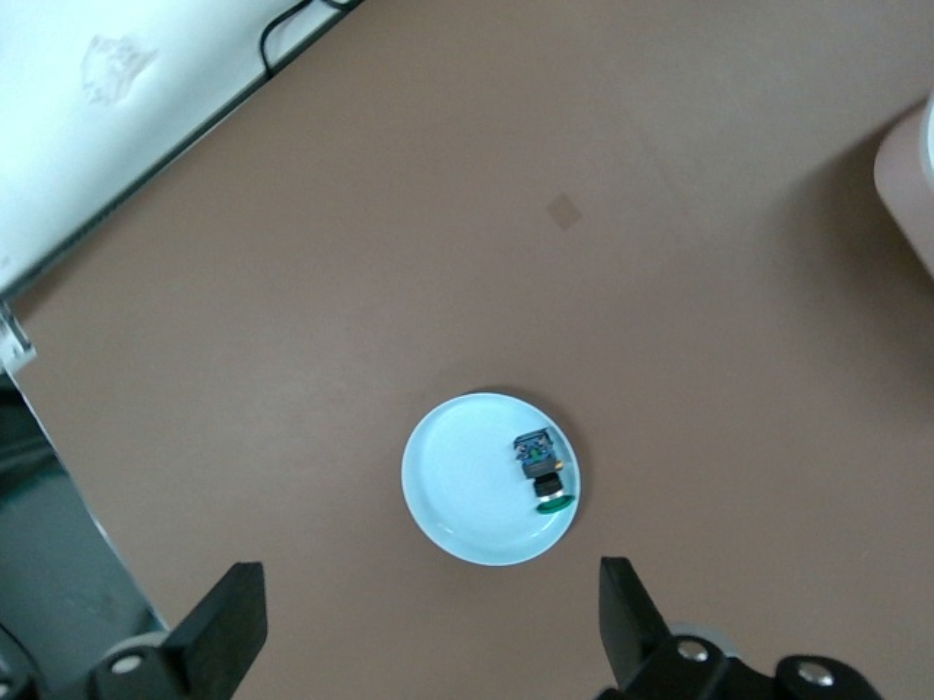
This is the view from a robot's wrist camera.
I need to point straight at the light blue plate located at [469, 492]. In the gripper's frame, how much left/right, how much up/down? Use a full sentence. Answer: It's 0.007 meters right and 0.118 meters down in the gripper's frame.
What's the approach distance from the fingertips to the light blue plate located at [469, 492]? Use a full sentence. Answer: Depth-wise, along the approach, the light blue plate located at [469, 492] lies in front of the fingers by 0.423 meters.
